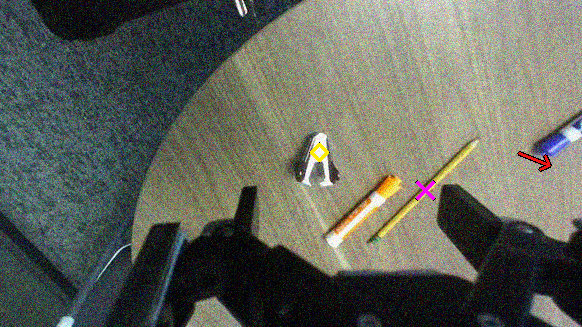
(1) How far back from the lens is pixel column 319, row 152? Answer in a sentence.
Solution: Its depth is about 37.1 cm.
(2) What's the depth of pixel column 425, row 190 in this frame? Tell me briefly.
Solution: Approximately 40.7 cm.
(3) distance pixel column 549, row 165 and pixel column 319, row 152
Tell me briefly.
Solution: About 27.7 cm, straight-line.
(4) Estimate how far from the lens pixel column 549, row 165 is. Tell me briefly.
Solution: 39.8 cm, roughly.
